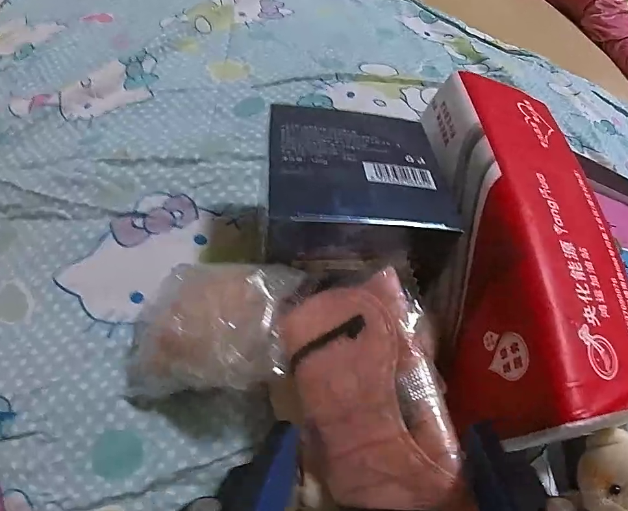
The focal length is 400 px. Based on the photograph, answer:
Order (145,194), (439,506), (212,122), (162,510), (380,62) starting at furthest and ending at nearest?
1. (380,62)
2. (212,122)
3. (145,194)
4. (162,510)
5. (439,506)

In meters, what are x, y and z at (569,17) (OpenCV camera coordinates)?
(0.600, -0.656, 0.740)

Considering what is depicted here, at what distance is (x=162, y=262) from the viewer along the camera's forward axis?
0.183 m

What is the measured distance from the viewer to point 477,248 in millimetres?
144

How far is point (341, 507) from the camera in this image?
0.105m

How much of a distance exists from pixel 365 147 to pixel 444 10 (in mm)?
424

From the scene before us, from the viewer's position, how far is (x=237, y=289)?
142 mm

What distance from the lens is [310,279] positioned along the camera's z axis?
0.154m

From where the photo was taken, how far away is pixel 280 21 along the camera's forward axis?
32.2 centimetres

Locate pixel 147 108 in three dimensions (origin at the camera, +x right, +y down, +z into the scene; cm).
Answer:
(-10.9, -9.6, 22.9)

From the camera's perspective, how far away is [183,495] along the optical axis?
129 mm

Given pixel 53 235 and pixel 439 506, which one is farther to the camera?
pixel 53 235

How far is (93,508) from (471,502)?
0.457 ft

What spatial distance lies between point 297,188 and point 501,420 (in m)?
0.108

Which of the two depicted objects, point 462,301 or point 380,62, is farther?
point 380,62

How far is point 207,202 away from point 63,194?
0.273 ft

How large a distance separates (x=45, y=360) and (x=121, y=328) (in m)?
0.039

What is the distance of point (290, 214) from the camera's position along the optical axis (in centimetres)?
13.5

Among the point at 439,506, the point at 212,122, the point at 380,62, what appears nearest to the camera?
the point at 439,506

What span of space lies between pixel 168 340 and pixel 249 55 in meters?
0.241

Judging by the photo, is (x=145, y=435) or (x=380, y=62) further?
(x=380, y=62)

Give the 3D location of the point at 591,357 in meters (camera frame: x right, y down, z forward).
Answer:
(0.089, 0.030, 0.103)

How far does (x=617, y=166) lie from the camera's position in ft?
1.220
